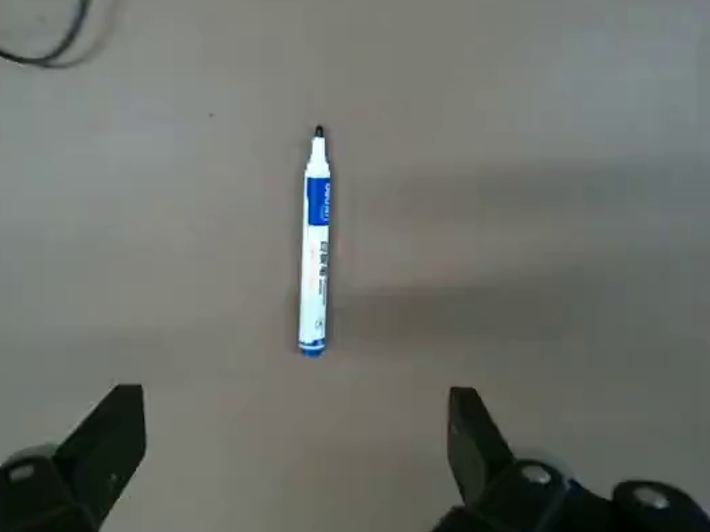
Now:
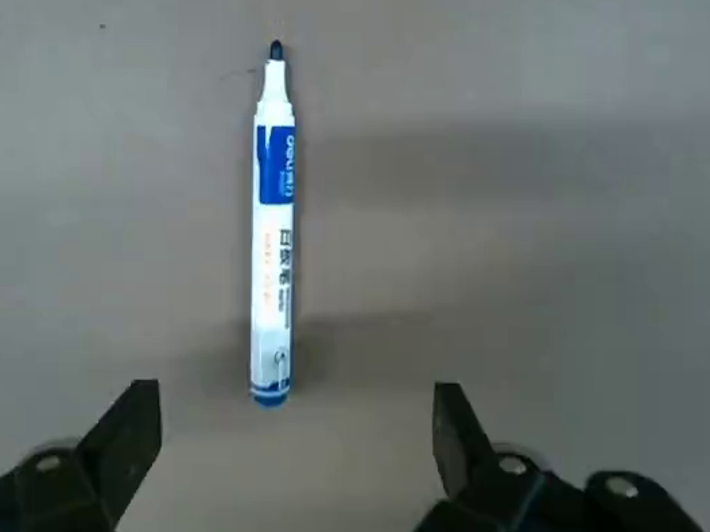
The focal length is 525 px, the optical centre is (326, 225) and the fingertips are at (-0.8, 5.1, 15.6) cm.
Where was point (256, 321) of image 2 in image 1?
[304, 299]
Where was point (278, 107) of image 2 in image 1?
[320, 166]
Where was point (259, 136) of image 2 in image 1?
[308, 183]
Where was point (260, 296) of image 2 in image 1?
[307, 283]
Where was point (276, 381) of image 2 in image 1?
[316, 340]
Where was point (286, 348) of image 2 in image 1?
[323, 318]
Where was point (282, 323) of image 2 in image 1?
[320, 302]
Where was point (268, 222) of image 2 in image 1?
[313, 236]
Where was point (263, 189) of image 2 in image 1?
[310, 215]
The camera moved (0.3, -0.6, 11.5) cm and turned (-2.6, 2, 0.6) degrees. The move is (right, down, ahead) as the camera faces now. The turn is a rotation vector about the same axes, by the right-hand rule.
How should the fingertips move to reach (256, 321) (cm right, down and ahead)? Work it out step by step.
Match in image 1: (304, 299)
Lens distortion: small
Without the rotation = (304, 299) rotated by (2.6, -2, -0.6) degrees = (286, 275)
Parallax in y = 275 - 321 = -46 px
Pixels from centre = 275 - 225 = 50 px
Depth = (focal length · move down - pixels from centre · move ahead) / parallax = (525 · (-0.6) - 50 · 11.5) / (-46) = (-315 - 575) / (-46) = -890 / (-46) = 19.3 cm
Right of the camera = (x - centre x) · depth / focal length = (256 - 326) · 19.3 / 525 = -2.6 cm
Down from the camera = (y - centre y) · depth / focal length = (321 - 225) · 19.3 / 525 = 3.5 cm
From the fingertips = (right, down, depth) - fingertips = (-2.6, 3.5, 19.3) - (-0.8, 5.1, 15.6) = (-1.8, -1.6, 3.7) cm
If I closed now, would that point be between the fingertips? no
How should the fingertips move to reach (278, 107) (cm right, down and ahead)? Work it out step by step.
Match in image 1: (320, 166)
Lens distortion: small
Without the rotation = (320, 166) rotated by (2.6, -2, -0.6) degrees = (301, 142)
Parallax in y = 142 - 107 = 35 px
Pixels from centre = 142 - 225 = -83 px
Depth = (focal length · move down - pixels from centre · move ahead) / parallax = (525 · (-0.6) - (-83) · 11.5) / 35 = (-315 - (-954.5)) / 35 = 639.5 / 35 = 18.3 cm
Right of the camera = (x - centre x) · depth / focal length = (278 - 326) · 18.3 / 525 = -1.7 cm
Down from the camera = (y - centre y) · depth / focal length = (107 - 225) · 18.3 / 525 = -4.1 cm
From the fingertips = (right, down, depth) - fingertips = (-1.7, -4.1, 18.3) - (-0.8, 5.1, 15.6) = (-0.9, -9.2, 2.7) cm
If I closed now, would that point be between the fingertips? no
